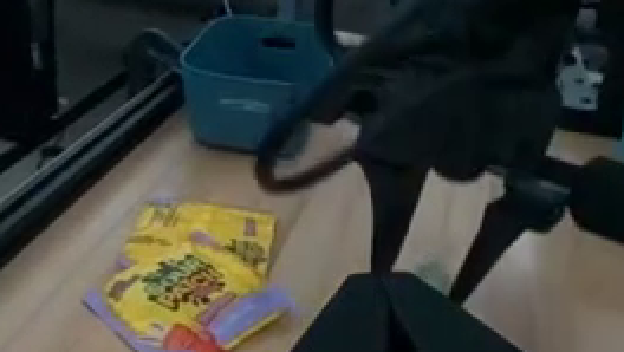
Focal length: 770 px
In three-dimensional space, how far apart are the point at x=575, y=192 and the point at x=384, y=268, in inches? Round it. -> My estimate is 5 in.
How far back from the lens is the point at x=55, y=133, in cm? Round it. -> I'd estimate 245 cm.
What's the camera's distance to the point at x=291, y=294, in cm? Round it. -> 40 cm or so.
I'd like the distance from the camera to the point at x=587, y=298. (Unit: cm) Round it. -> Approximately 43 cm.
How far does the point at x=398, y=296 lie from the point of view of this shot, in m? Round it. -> It's roughly 0.10 m from the lens.
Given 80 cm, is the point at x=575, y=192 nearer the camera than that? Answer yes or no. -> Yes.
